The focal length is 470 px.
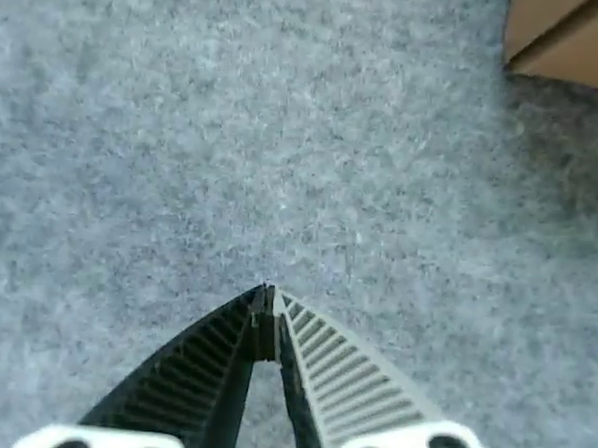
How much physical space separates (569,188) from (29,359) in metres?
0.162

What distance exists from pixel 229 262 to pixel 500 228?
3.08 inches

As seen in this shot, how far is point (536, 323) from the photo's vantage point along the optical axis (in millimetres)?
137

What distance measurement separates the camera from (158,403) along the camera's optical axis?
84mm

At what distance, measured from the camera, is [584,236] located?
0.137 m

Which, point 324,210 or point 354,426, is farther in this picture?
point 324,210

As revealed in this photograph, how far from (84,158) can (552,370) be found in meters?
0.147

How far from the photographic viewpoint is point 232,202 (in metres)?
0.134

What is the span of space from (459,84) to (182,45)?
0.261 feet

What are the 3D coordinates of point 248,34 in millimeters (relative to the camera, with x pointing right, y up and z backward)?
(-14, 54, -134)

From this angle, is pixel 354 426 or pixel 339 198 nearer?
pixel 354 426

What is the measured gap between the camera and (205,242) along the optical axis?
13.4cm

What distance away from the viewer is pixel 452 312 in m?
0.136

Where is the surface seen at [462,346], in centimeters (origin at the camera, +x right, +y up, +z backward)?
(4.7, -3.5, -13.6)

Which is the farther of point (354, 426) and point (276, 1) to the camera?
point (276, 1)

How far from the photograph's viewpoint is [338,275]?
0.443 ft

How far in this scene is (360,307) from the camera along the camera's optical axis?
135mm

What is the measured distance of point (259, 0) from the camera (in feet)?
0.441

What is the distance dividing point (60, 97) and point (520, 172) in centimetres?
13.2

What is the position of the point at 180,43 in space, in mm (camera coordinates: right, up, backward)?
(-34, 51, -134)

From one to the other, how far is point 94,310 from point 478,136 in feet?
0.394
